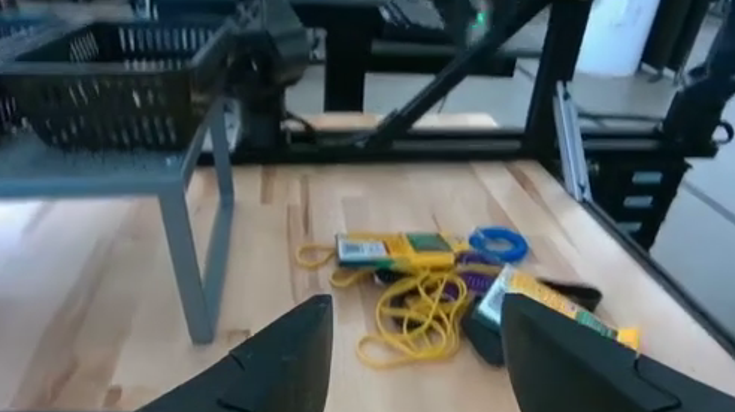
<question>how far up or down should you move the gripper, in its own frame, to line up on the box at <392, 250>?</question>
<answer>Down 10.4 centimetres.</answer>
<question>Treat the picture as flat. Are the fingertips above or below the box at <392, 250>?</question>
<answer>Below.</answer>
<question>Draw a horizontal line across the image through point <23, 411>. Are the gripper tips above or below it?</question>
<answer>Above.</answer>
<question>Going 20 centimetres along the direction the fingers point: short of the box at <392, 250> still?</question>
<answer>Yes.</answer>
